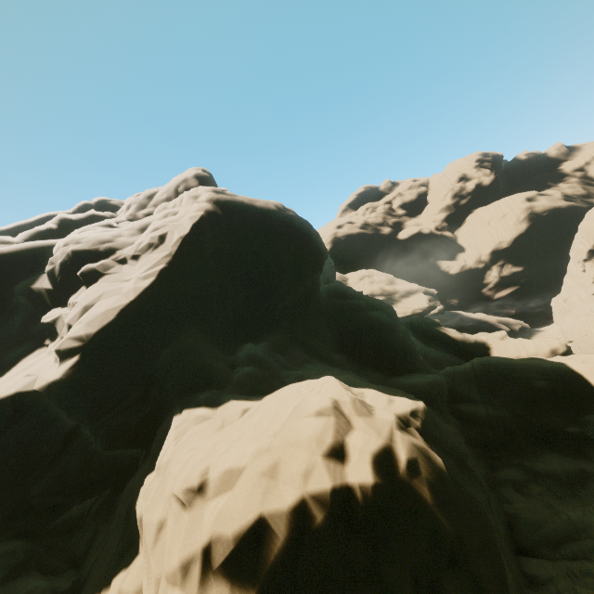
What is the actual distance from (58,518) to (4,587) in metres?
3.27

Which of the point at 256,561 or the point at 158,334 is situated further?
the point at 158,334

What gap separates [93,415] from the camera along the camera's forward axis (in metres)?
10.8

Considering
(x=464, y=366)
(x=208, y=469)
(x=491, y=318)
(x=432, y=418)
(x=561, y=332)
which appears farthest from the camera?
(x=491, y=318)

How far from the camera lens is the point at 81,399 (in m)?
11.0

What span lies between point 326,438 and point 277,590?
3.07 meters

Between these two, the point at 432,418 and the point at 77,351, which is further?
the point at 77,351

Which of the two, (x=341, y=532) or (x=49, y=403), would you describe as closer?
(x=341, y=532)

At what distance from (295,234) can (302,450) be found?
18751mm

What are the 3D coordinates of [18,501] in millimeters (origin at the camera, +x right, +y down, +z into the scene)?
(-9427, 6918, 10039)

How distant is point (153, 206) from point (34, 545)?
1144 inches

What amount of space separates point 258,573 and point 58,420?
34.6ft

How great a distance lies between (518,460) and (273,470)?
504 inches

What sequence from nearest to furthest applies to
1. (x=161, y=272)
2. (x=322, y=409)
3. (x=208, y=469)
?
(x=208, y=469)
(x=322, y=409)
(x=161, y=272)

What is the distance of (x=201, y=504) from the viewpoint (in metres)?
6.96

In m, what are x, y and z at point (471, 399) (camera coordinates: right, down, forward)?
(10.25, 6.01, 17.41)

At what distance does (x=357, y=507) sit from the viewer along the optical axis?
21.7ft

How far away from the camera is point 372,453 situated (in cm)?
744

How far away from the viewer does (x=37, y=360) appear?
14039 mm

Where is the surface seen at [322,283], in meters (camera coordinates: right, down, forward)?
(2.58, -1.36, 29.97)

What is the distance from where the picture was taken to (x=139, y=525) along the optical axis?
7.71m

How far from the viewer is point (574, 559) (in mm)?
9227

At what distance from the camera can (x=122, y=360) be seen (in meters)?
12.5
